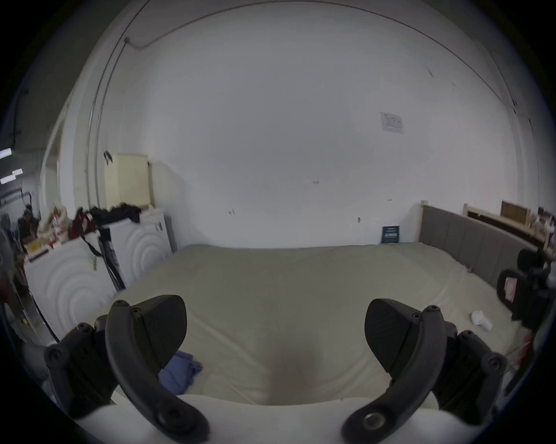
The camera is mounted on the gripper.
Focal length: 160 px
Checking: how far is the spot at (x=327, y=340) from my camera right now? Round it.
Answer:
0.41m.
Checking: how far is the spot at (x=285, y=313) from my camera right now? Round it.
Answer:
0.55m.
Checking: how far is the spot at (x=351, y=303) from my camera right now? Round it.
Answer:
0.56m.
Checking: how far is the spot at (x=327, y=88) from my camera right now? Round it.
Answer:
0.92m.
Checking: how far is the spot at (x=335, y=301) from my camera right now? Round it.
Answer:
0.59m.
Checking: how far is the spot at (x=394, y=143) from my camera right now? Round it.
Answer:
0.98m.
